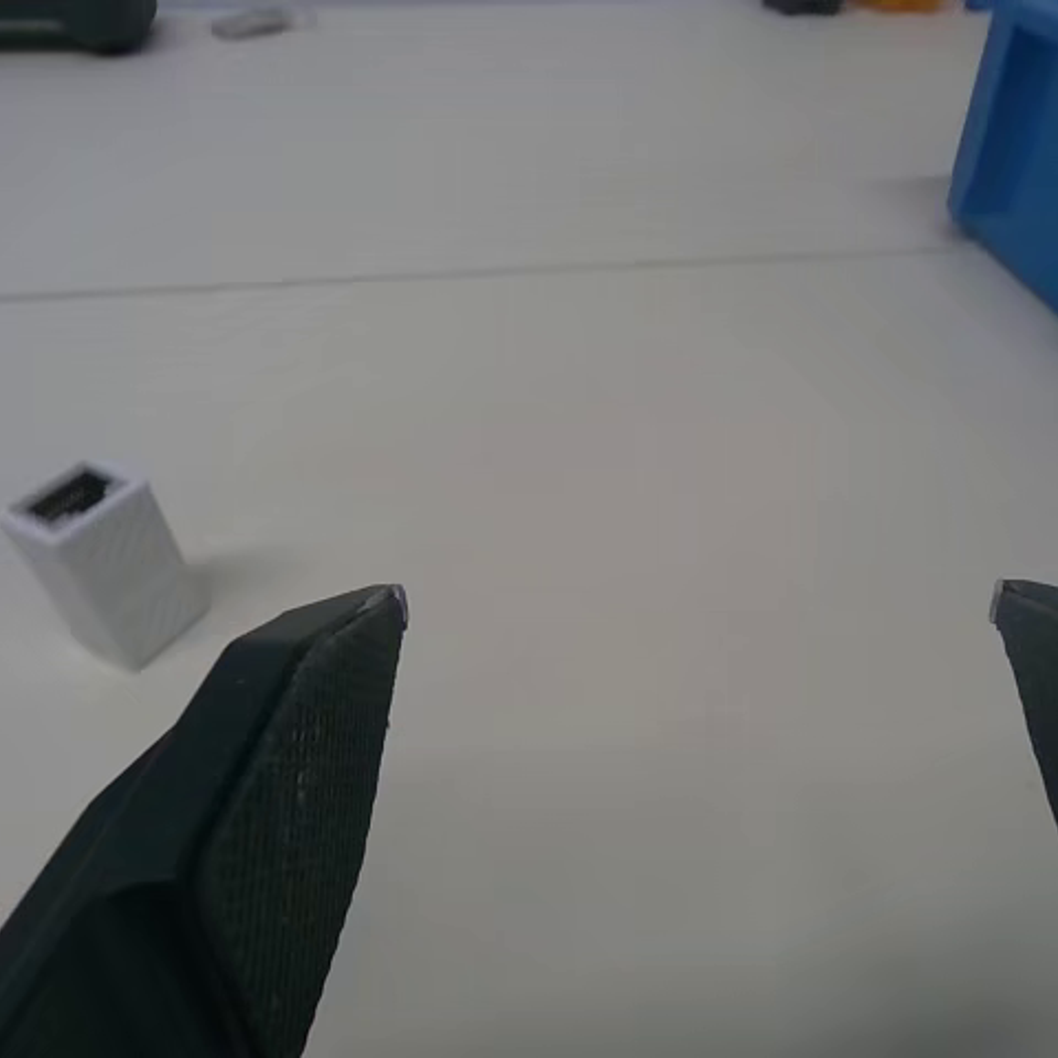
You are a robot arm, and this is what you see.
length of the coupler at (102,560): 4 cm
sensor-to-coupler at (102,560) distance: 18 cm
gripper opening for the coupler at (102,560): 3 cm
